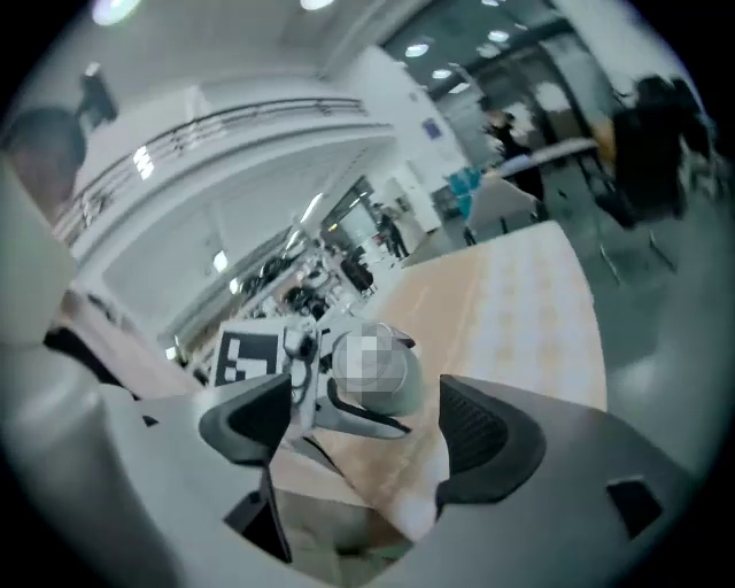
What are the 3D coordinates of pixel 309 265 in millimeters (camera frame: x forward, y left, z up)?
(2081, 678, 314)

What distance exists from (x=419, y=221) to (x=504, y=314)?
13.856ft

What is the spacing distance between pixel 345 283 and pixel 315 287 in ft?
1.284

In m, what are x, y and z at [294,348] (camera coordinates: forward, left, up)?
(0.148, 0.064, -0.053)

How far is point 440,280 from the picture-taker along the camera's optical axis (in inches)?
20.08

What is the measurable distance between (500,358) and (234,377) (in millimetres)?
337

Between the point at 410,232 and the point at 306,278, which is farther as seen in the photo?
the point at 410,232

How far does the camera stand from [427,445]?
0.632ft

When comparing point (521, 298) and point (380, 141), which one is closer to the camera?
point (521, 298)

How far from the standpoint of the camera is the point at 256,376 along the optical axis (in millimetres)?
123

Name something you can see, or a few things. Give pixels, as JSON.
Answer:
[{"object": "lid", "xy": [373, 371]}]

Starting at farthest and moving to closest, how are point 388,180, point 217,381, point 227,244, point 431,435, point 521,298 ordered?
point 388,180 → point 227,244 → point 521,298 → point 431,435 → point 217,381

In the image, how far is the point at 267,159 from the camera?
5.324ft

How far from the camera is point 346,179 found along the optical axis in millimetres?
4646

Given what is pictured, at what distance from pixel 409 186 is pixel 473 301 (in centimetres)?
413.8

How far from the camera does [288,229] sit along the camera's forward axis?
6.635 ft

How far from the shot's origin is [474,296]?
1.179ft

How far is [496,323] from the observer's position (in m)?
0.270
